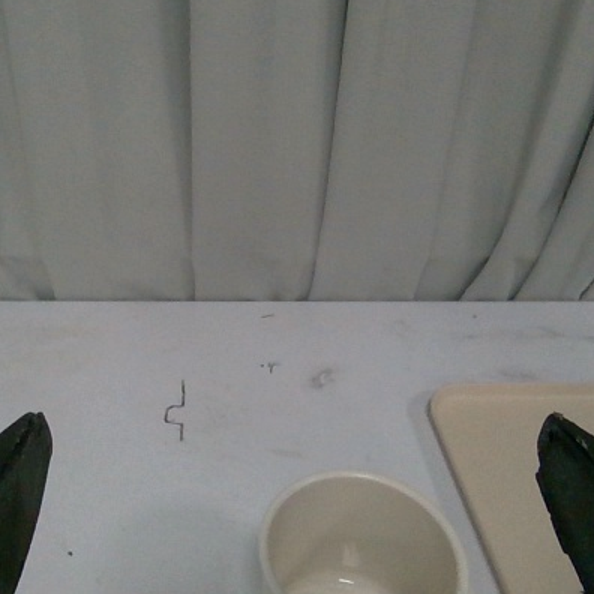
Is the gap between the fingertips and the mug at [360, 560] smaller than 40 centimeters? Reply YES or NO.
YES
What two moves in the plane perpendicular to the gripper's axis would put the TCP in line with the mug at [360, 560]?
6.8 centimeters to the right; 23.7 centimeters down
